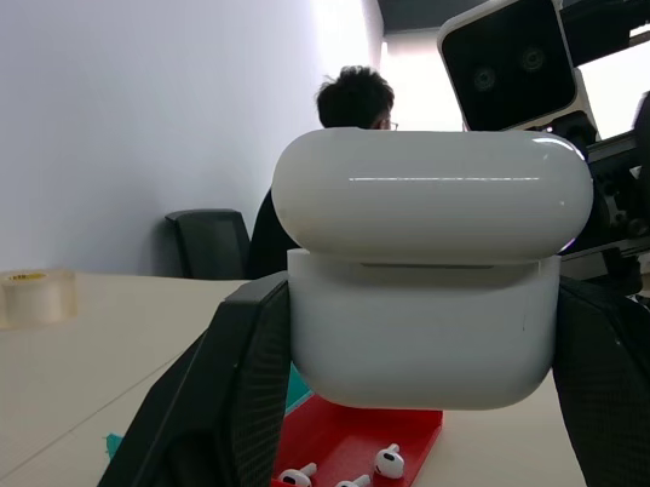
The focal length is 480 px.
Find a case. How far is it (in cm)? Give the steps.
Location: (424, 328)
Edge pixels: (428, 408), (433, 132)
Span in the image = √((433 - 428)² + (408 - 132)²) = 276 px
Physical span ≈ 4.9 cm
Depth = focal length × physical span / span in the image = 480 × 4.9 / 276 = 8.5 cm
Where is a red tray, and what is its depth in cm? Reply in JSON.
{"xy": [364, 443], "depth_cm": 33.8}
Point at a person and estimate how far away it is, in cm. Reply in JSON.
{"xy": [352, 99], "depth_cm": 106.7}
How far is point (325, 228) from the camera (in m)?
0.076
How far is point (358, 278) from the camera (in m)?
0.086
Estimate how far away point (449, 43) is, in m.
0.175
